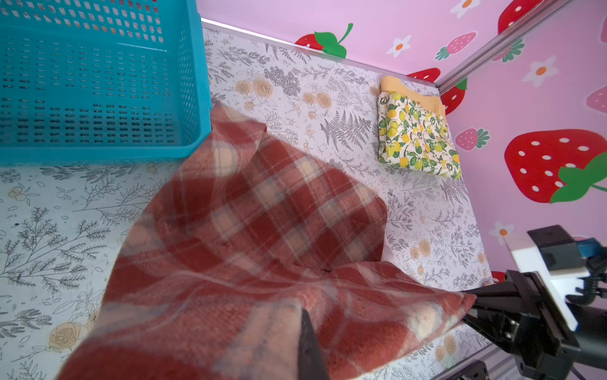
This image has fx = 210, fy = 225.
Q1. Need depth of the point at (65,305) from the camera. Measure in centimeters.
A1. About 25.8 cm.

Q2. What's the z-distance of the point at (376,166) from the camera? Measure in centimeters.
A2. About 51.4 cm.

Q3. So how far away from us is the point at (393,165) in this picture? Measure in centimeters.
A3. About 53.8 cm.

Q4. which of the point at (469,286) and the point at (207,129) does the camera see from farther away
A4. The point at (469,286).

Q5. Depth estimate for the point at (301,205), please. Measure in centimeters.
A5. About 37.5 cm.

